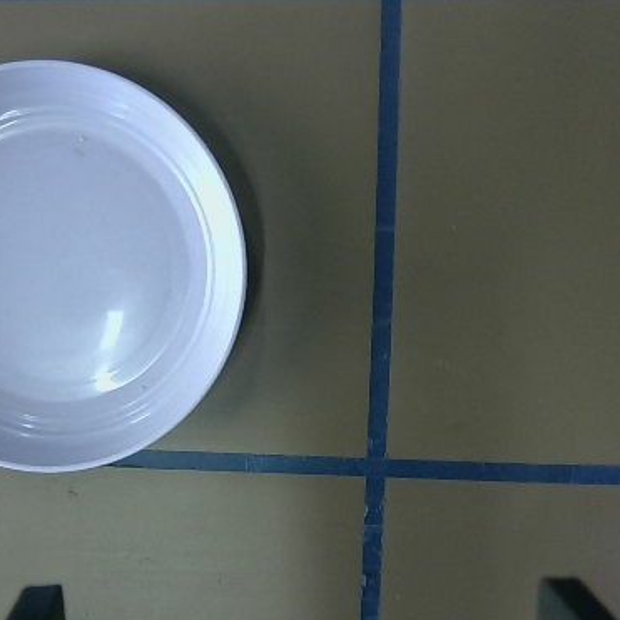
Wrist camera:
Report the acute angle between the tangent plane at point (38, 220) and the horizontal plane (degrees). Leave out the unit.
2
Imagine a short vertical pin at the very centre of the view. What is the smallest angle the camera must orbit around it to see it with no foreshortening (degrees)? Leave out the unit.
85
